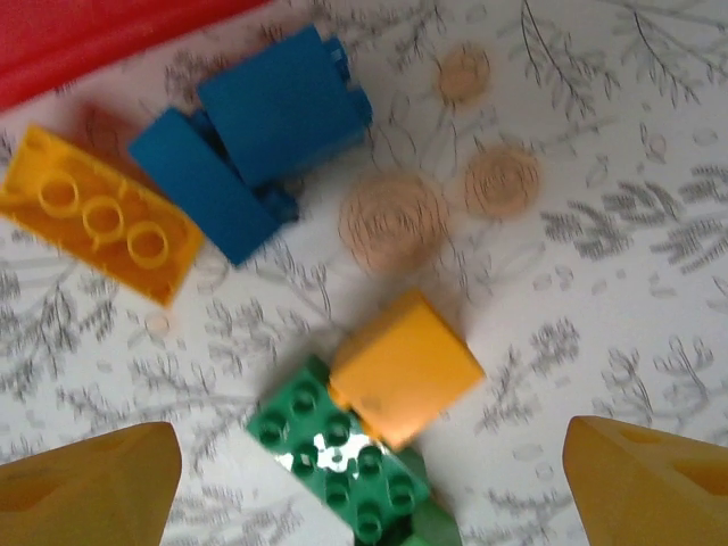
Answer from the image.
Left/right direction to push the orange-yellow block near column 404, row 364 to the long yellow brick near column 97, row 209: left.
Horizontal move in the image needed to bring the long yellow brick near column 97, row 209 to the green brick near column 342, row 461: right.
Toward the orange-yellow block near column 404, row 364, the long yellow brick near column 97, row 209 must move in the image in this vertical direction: down.
